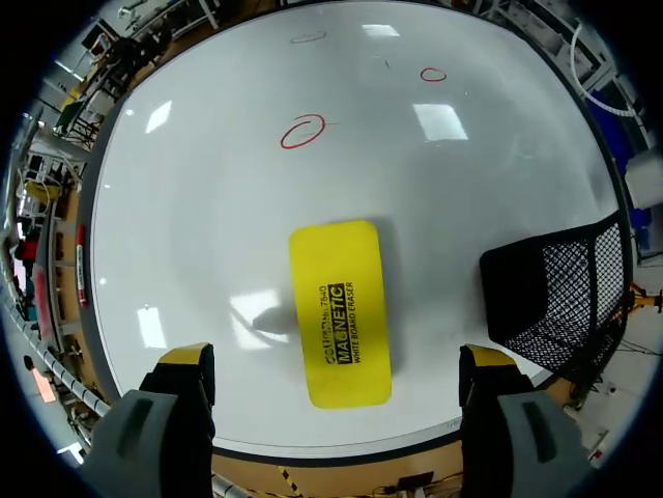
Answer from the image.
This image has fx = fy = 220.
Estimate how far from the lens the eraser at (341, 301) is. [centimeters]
The eraser at (341, 301) has a depth from the camera of 11.4 cm.
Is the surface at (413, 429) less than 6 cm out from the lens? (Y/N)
N
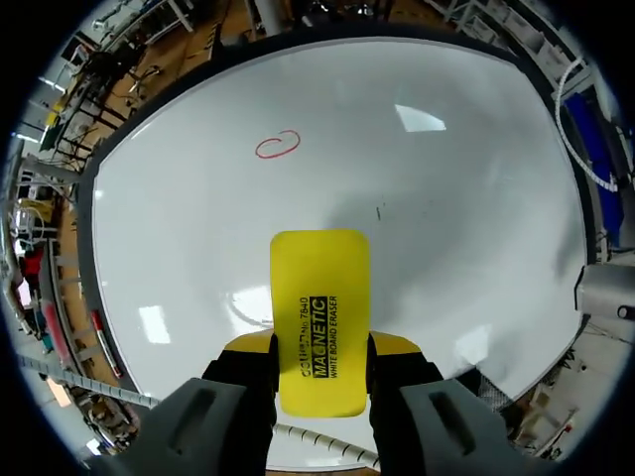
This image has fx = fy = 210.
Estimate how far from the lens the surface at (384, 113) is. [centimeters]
The surface at (384, 113) has a depth from the camera of 17.1 cm.
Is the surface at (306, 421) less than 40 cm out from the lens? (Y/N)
Y
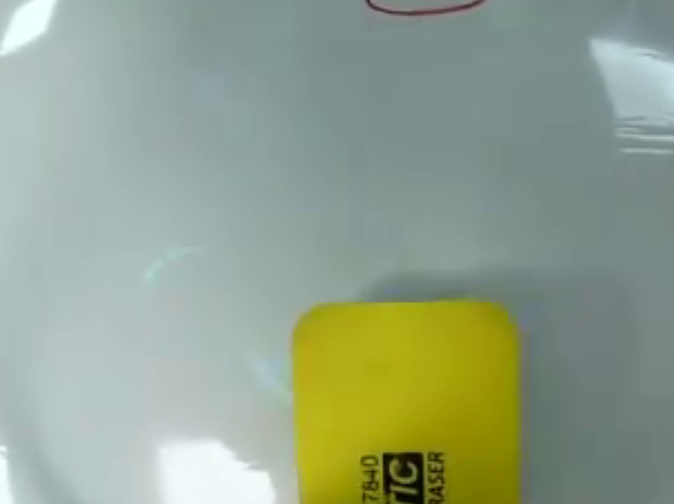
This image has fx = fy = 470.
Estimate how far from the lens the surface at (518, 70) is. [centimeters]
The surface at (518, 70) has a depth from the camera of 13.8 cm.
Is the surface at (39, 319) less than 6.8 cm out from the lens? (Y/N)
N
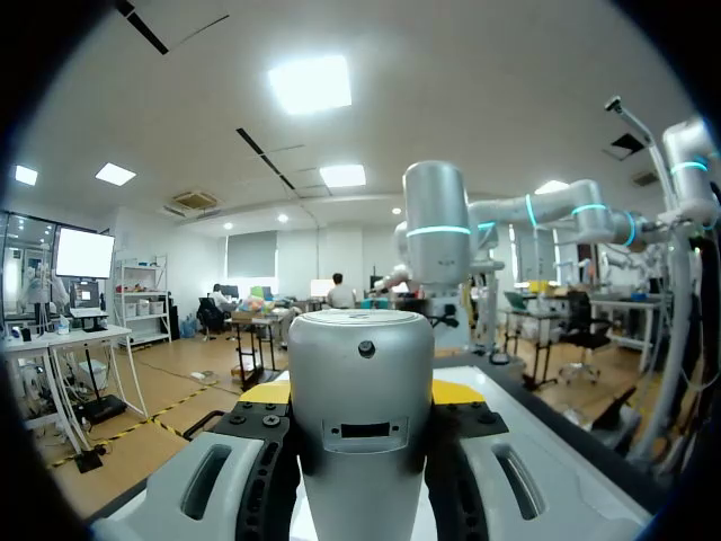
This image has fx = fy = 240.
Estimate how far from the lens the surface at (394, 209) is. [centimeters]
The surface at (394, 209) has a depth from the camera of 449.6 cm.
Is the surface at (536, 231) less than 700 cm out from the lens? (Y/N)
Y
